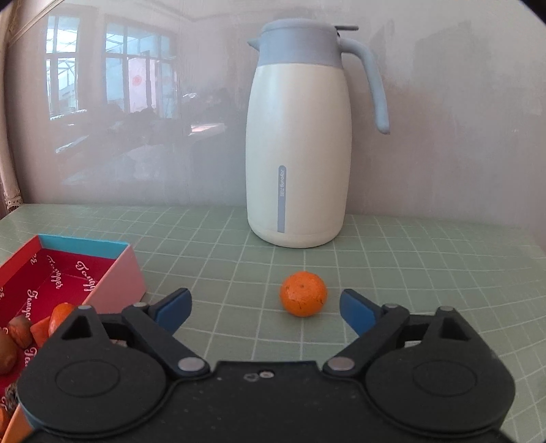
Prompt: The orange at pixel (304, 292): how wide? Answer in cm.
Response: 3.9 cm

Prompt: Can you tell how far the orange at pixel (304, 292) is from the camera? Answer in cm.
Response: 19.9 cm

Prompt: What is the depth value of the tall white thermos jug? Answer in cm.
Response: 23.9 cm

